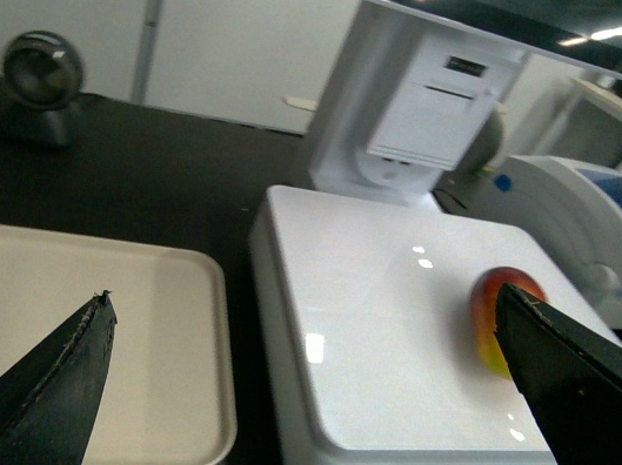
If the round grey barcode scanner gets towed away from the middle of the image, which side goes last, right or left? Right.
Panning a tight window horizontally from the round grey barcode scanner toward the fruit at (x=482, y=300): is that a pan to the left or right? Right.
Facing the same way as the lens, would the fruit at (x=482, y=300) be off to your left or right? Right.
